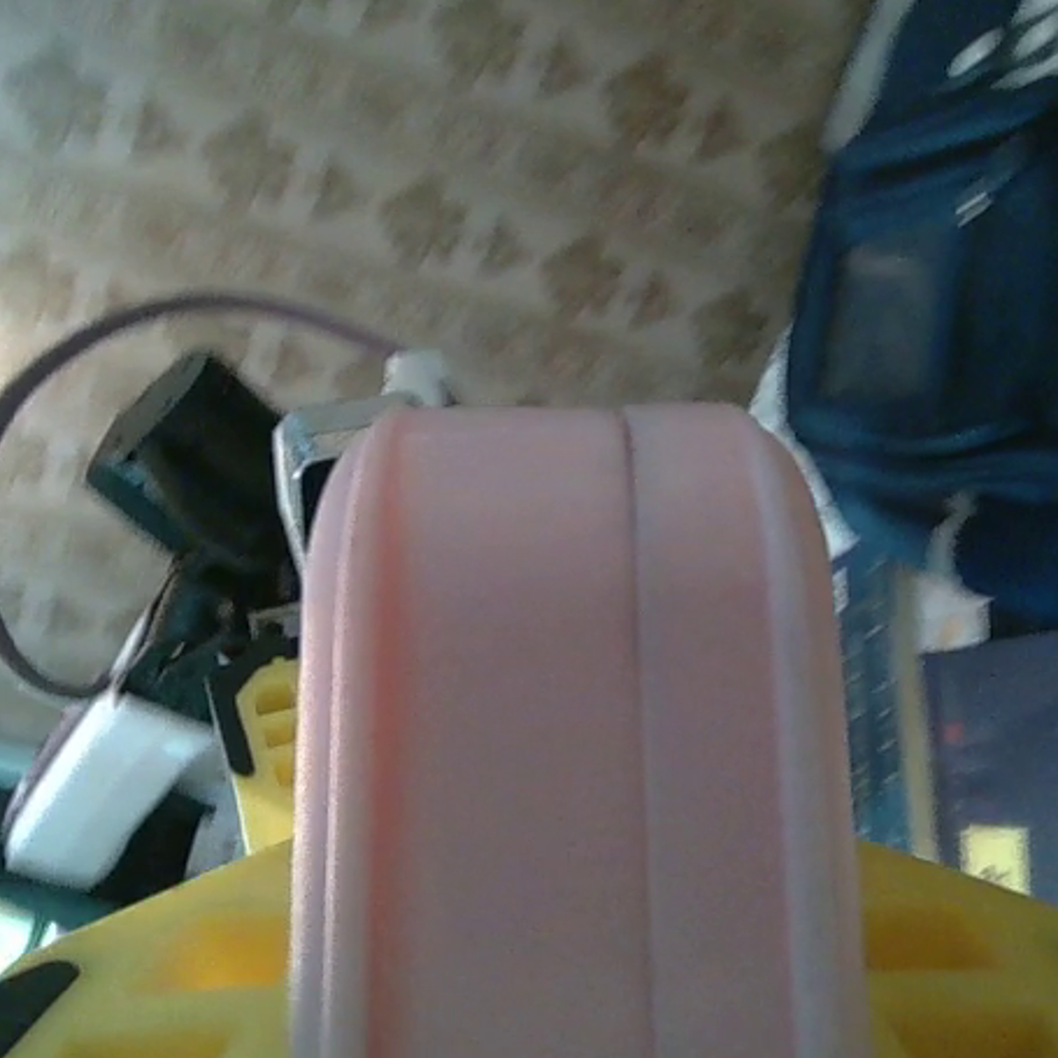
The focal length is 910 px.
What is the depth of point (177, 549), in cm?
35.6
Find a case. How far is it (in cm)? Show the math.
Location: (577, 740)
Edge pixels: (301, 734), (842, 734)
Apparent size = 842 − 301 = 541 px
Real size ≈ 4.0 cm
Distance from the camera = focal length × real size ÷ apparent size = 910 × 4.0 ÷ 541 = 6.7 cm
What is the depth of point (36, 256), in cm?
68.2
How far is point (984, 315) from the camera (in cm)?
35.7
